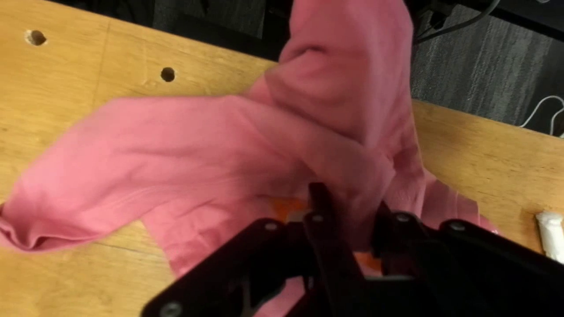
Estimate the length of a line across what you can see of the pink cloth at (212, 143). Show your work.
Physical span ≈ 22.7 cm
Edge pixels: (20, 178), (410, 109)
Apparent span = √((410 − 20)² + (178 − 109)²) = 396 px
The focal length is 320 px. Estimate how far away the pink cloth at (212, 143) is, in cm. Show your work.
Depth = focal length × physical span / apparent span = 320 × 22.7 / 396 = 18.3 cm
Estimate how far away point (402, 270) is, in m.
0.107
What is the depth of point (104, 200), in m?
0.194
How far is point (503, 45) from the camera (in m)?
1.074
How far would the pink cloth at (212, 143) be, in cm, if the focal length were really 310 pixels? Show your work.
Depth = focal length × physical span / apparent span = 310 × 22.7 / 396 = 17.8 cm
